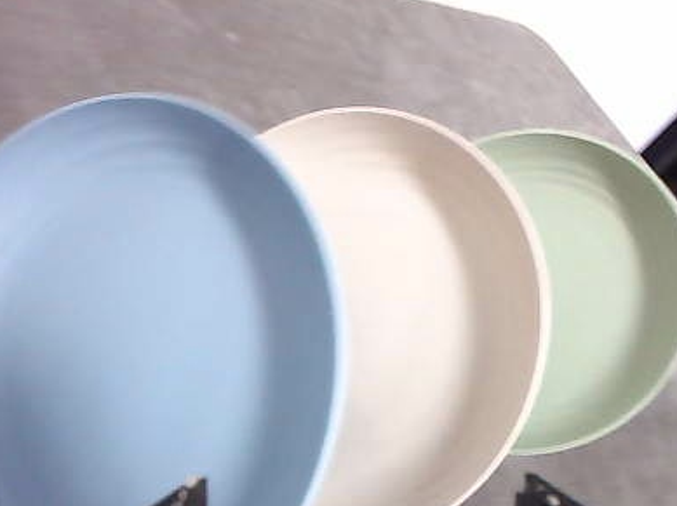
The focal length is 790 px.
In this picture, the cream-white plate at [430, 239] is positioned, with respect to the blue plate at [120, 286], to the right.
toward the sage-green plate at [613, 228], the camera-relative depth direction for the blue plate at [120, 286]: farther
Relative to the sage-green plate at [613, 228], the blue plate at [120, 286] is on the left in the image.
